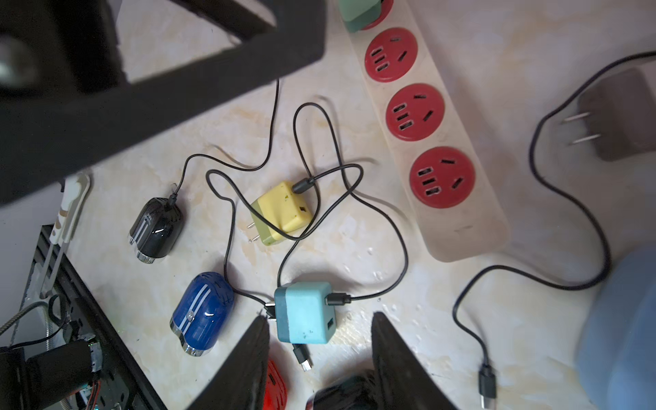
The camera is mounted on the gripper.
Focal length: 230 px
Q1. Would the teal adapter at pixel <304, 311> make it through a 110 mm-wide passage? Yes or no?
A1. Yes.

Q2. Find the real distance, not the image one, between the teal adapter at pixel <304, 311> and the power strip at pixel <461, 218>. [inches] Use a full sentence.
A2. The power strip at pixel <461, 218> lies at a distance from the teal adapter at pixel <304, 311> of about 5.2 in.

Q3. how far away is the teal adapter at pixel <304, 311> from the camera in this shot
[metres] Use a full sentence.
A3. The teal adapter at pixel <304, 311> sits 0.186 m from the camera.

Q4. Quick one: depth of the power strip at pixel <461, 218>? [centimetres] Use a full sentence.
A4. In this image, the depth of the power strip at pixel <461, 218> is roughly 14.2 cm.

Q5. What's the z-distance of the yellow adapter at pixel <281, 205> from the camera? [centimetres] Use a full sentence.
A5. Relative to the camera, the yellow adapter at pixel <281, 205> sits at a depth of 20.2 cm.

